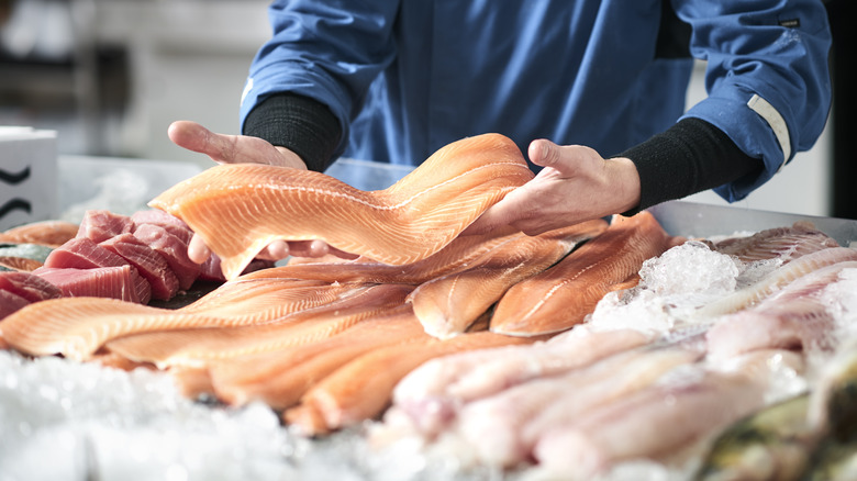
Q: How far away does the raw fish fillet seen at (344, 207) sit from the point where this was shot?
A: Approx. 36.5 in.
